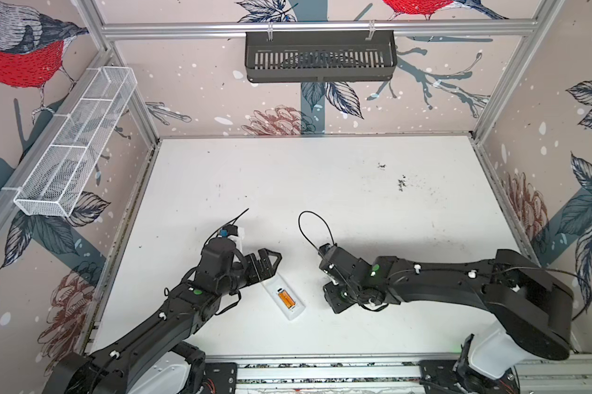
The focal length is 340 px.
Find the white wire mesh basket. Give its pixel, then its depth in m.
(53, 184), 0.724 m
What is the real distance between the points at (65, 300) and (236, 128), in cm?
73.2
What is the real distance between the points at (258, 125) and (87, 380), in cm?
93.2
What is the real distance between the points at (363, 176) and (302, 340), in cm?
53.7
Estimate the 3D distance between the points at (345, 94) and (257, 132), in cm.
36.2
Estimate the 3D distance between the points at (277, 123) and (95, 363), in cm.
93.5
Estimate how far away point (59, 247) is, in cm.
81.9
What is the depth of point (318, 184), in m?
1.115
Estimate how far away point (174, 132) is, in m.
1.289
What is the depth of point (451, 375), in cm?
74.3
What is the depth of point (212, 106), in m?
1.204
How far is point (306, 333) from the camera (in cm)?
83.4
